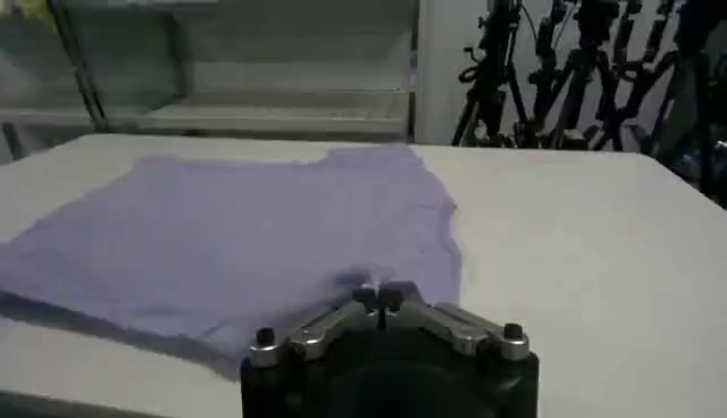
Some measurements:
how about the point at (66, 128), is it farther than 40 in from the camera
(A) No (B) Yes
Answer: B
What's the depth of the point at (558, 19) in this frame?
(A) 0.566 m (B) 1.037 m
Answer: B
